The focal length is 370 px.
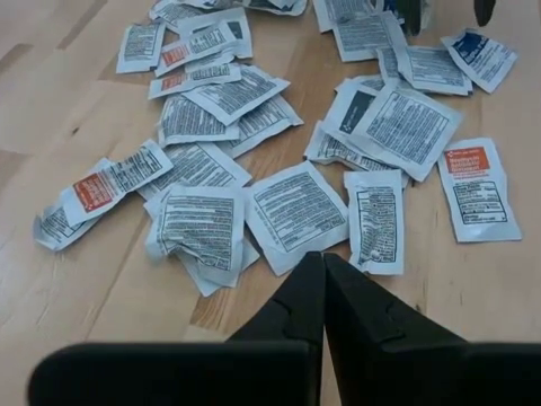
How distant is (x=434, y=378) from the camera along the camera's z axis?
40mm

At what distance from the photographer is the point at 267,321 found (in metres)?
0.064

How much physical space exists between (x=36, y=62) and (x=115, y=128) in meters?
0.107

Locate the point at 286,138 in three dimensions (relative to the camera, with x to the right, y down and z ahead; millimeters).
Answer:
(10, -40, 223)

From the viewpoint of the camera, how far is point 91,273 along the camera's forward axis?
18.6 centimetres

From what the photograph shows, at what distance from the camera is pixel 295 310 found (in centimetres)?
6.8

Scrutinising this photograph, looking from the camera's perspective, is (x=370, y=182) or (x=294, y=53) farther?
(x=294, y=53)

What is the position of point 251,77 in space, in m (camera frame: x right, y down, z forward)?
(-0.012, -0.085, 0.246)

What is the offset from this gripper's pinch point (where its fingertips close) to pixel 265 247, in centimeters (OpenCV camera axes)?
(-1.8, 0.3, 7.4)

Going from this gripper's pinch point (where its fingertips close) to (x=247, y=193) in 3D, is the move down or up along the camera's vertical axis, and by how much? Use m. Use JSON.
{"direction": "up", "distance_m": 0.024}

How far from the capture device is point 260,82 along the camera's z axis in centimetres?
24.1

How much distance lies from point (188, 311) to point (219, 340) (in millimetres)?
20

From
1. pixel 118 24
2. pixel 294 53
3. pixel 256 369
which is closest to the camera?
pixel 256 369

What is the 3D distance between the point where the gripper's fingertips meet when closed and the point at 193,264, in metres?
0.092

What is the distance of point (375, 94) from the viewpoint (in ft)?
0.721

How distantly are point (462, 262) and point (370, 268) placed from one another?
0.046 metres

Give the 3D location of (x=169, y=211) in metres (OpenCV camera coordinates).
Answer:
(-0.051, 0.004, 0.188)

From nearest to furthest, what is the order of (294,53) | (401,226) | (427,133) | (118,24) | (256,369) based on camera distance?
(256,369) < (401,226) < (427,133) < (294,53) < (118,24)

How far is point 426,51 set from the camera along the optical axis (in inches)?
9.90

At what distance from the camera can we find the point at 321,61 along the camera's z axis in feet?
0.848

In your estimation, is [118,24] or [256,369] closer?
[256,369]

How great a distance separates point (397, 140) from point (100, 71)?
0.217 m

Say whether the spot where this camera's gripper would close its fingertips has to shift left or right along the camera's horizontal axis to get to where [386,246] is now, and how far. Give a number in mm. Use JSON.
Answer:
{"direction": "right", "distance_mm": 42}

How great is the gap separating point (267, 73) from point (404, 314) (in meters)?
0.215

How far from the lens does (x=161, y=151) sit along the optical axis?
0.215m

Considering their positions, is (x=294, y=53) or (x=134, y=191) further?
(x=294, y=53)
